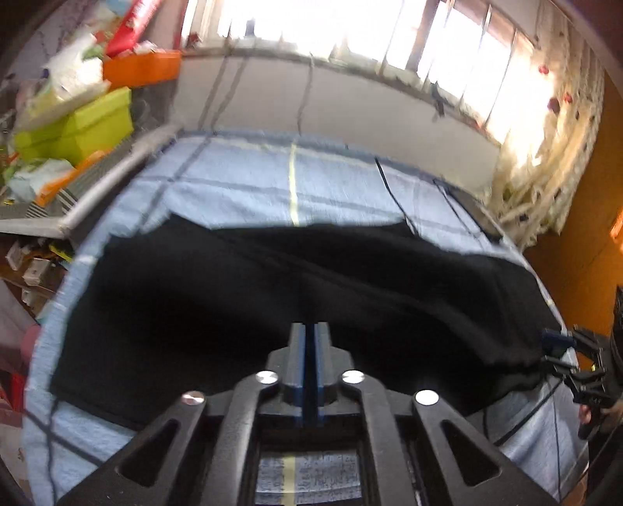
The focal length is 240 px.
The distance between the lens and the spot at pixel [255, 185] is 0.29 meters.
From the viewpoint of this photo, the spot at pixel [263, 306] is 0.15 meters away.
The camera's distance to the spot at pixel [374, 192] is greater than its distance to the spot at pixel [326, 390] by 0.28 meters.
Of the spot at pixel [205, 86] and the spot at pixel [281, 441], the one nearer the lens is the spot at pixel [281, 441].
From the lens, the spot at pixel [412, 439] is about 0.06 meters away.
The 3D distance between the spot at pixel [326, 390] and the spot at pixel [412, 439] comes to 0.03 meters.
